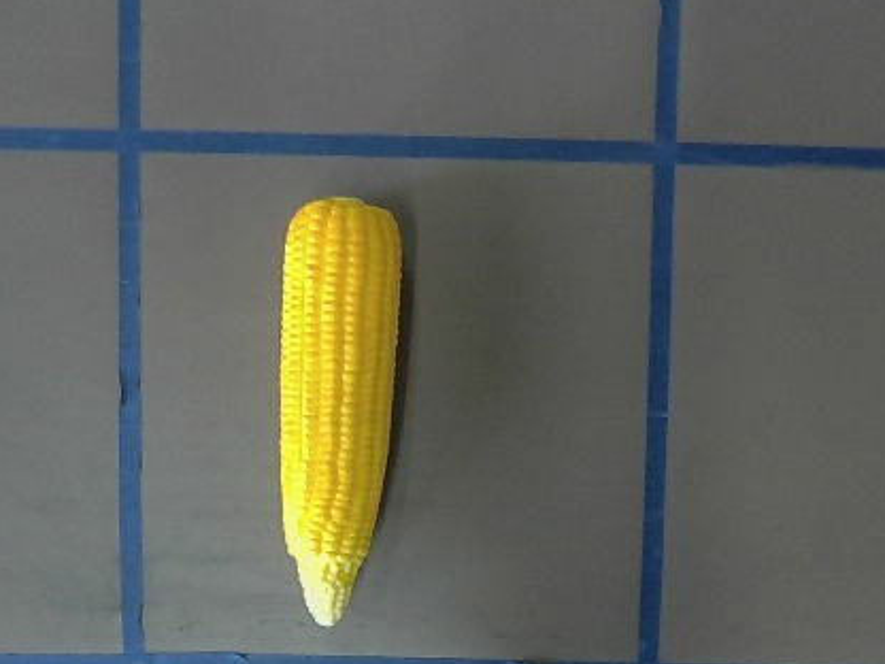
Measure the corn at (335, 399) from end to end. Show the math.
Real size ≈ 18.4 cm
Endpoints: (327, 624), (344, 199)
Size in pixels = √((344 − 327)² + (624 − 199)²) = 425 px
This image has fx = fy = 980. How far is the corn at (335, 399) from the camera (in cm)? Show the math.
Distance = focal length × real size / size in pixels = 980 × 18.4 / 425 = 42.4 cm
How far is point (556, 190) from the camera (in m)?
0.44
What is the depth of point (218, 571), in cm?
46.1
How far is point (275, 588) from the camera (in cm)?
46.1
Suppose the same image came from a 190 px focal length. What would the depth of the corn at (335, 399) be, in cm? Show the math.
Distance = focal length × real size / size in pixels = 190 × 18.4 / 425 = 8.2 cm
